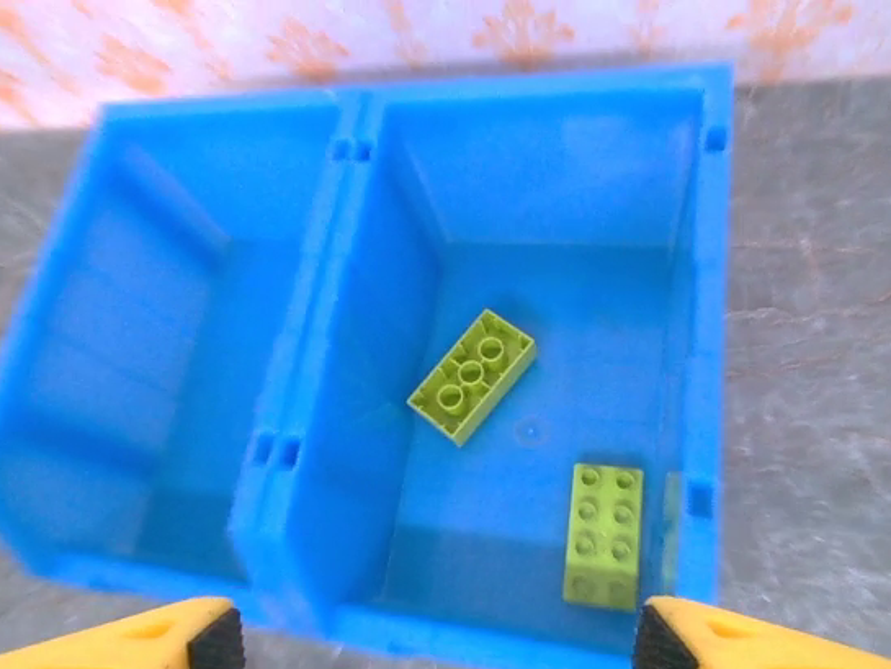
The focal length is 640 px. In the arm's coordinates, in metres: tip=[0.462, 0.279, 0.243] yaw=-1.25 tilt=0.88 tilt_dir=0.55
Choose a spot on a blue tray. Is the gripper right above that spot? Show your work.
Blue tray: at (264, 262)
Where the gripper would land: (556, 641)
Gap right in the image ≈ -0.173 m
Gap up in the image ≈ 0.226 m
Image right, in the arm's axes = (cos(yaw), sin(yaw)) = (cos(-1.25), sin(-1.25)) = (0.315, -0.949)
Image up, in the arm's axes = (-sin(yaw), cos(yaw)) = (0.949, 0.315)
Move = gap right × image right + gap up × image up = -0.173 × (0.315, -0.949) + 0.226 × (0.949, 0.315) = (0.160, 0.235) m
New position = tip + move = (0.462, 0.279) + (0.160, 0.235) = (0.622, 0.514) m
Length of the move = √(0.160² + 0.235²) = 0.284 m
Lined up (within 0.02 m)? 0.284 ≥ 0.02, so no
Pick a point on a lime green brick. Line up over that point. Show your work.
Lime green brick: at (492, 352)
Where the gripper would land: (556, 641)
Gap right in the image ≈ -0.026 m
Gap up in the image ≈ 0.140 m
Image right, in the arm's axes = (cos(yaw), sin(yaw)) = (cos(-1.25), sin(-1.25)) = (0.315, -0.949)
Image up, in the arm's axes = (-sin(yaw), cos(yaw)) = (0.949, 0.315)
Move = gap right × image right + gap up × image up = -0.026 × (0.315, -0.949) + 0.140 × (0.949, 0.315) = (0.125, 0.069) m
New position = tip + move = (0.462, 0.279) + (0.125, 0.069) = (0.587, 0.348) m
Length of the move = √(0.125² + 0.069²) = 0.143 m
Lined up before moving (within 0.02 m)? 0.143 ≥ 0.02, so no
